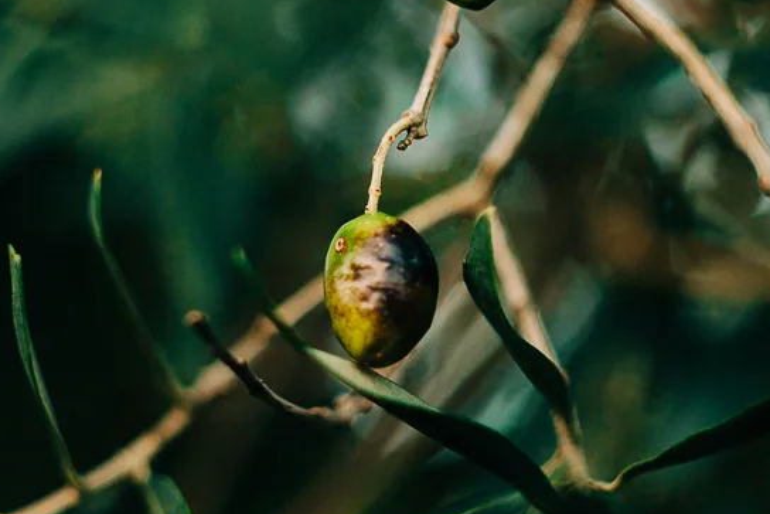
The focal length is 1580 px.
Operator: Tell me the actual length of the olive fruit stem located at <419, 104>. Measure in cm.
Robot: At its longest, the olive fruit stem located at <419, 104> measures roughly 2.6 cm.
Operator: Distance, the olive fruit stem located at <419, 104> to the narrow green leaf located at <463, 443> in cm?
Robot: The direct distance between the olive fruit stem located at <419, 104> and the narrow green leaf located at <463, 443> works out to 4.1 cm.
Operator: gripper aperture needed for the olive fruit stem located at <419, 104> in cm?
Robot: From the image, the width of the olive fruit stem located at <419, 104> is estimated at 0.2 cm.
